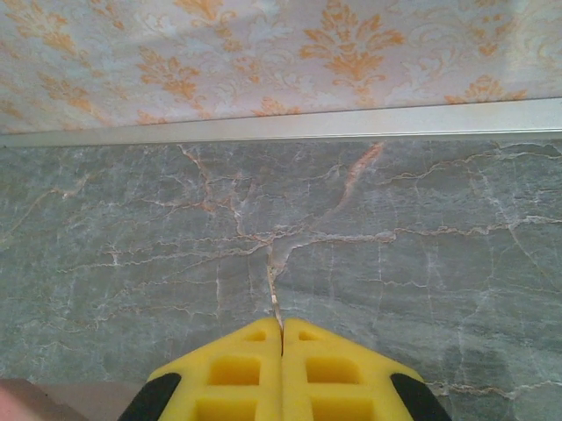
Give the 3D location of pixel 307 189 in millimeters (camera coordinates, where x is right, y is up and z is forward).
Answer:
(14, 11, 210)

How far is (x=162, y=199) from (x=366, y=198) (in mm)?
156

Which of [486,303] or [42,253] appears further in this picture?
[42,253]

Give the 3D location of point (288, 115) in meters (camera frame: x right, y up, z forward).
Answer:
(0.003, 0.070, 0.259)

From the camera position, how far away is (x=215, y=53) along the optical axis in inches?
8.81

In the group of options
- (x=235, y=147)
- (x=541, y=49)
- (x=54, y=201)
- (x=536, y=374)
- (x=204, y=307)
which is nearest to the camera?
(x=536, y=374)

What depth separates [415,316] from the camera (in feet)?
0.51

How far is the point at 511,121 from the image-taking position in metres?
0.18

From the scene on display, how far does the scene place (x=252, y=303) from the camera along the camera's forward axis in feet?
0.64

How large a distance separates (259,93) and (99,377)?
22.1cm

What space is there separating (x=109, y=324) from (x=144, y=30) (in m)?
0.20

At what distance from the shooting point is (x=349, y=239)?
18.6cm

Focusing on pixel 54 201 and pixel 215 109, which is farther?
pixel 54 201

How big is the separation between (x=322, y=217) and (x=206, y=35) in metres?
0.13

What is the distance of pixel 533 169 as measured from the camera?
160mm

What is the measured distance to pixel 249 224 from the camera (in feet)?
0.71

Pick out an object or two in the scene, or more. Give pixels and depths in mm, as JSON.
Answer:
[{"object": "thin key", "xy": [273, 289], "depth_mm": 192}]

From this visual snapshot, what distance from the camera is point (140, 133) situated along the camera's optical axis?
0.33 m
